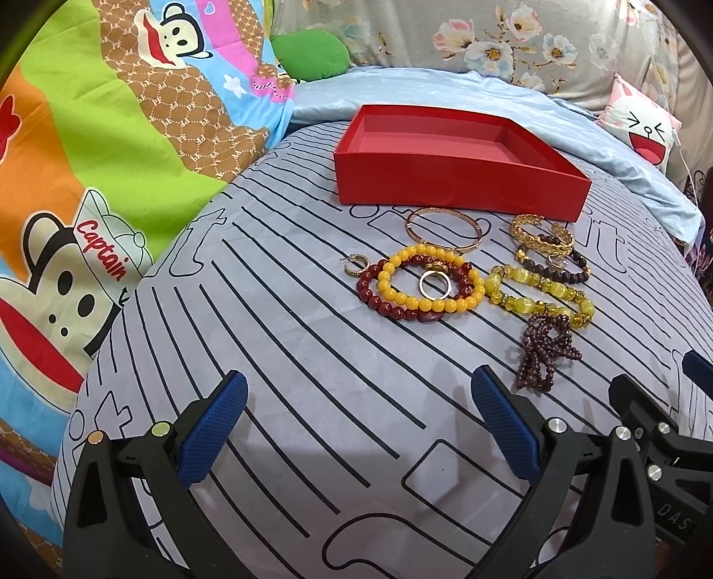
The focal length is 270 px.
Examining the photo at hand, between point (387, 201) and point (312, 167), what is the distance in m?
0.12

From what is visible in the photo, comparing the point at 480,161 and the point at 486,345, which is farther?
the point at 480,161

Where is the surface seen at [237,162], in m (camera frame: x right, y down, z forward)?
(-0.171, -0.181, 0.335)

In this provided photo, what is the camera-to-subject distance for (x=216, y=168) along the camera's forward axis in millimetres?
319

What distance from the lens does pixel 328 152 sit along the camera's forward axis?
12.98 inches

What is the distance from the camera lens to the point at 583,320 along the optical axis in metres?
0.14

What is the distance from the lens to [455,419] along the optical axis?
0.373 feet

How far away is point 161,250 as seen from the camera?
25.4 cm

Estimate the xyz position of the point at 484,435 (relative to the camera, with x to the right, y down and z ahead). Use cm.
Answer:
(6.0, 6.9, 10.6)

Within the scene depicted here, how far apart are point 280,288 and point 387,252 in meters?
0.08

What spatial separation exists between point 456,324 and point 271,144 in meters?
0.42

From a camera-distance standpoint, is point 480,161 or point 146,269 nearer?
point 480,161

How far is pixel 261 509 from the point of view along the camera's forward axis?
3.44 inches

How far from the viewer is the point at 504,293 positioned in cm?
15.7

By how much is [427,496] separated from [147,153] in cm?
41.3

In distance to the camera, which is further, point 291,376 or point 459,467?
point 291,376

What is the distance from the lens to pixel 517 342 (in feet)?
0.46
